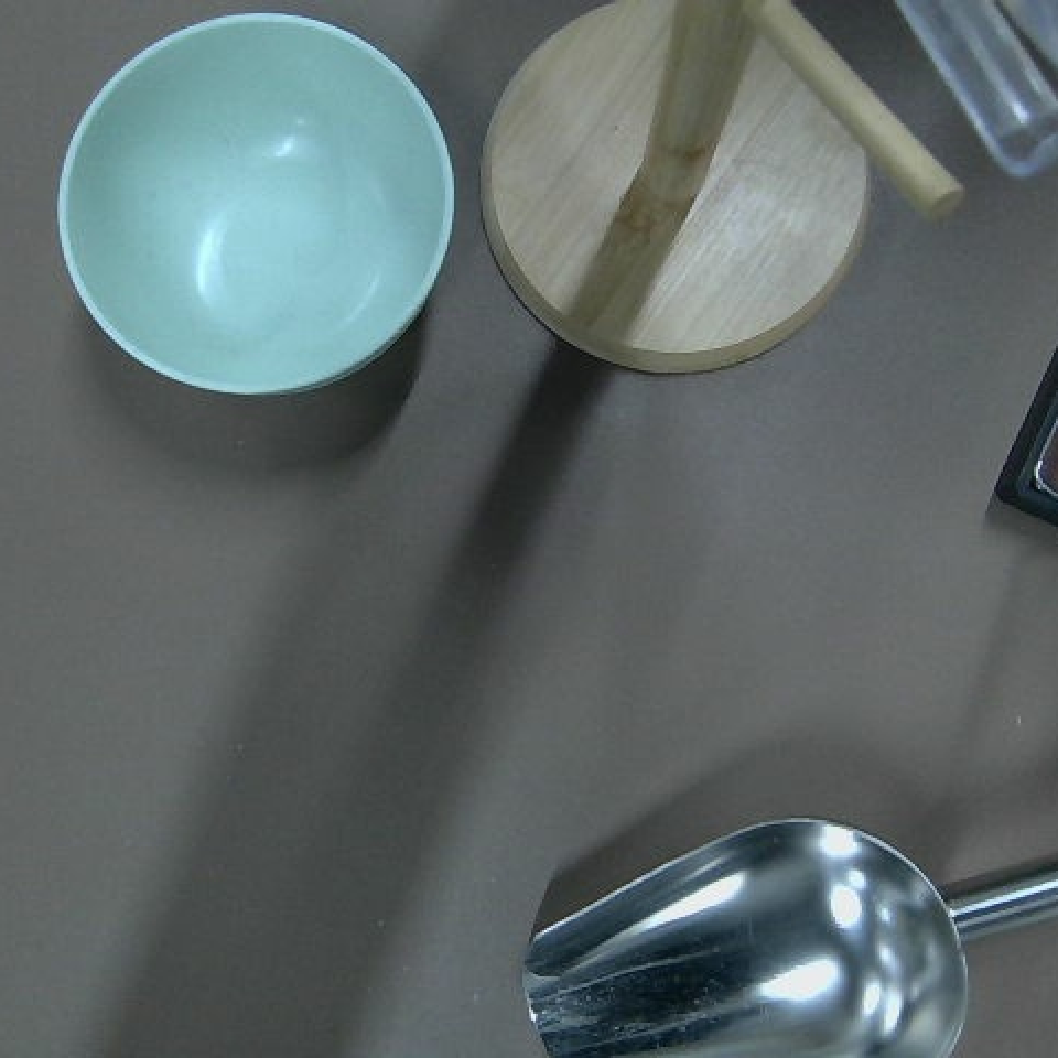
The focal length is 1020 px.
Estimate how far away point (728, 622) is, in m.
0.382
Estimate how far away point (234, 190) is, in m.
0.391
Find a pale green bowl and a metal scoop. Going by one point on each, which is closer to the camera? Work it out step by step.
Pale green bowl: pixel (256, 199), depth ≈ 39.3 cm
Metal scoop: pixel (752, 959), depth ≈ 35.3 cm
Compare the depths: 35.3 < 39.3
Answer: metal scoop
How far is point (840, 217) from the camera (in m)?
0.387
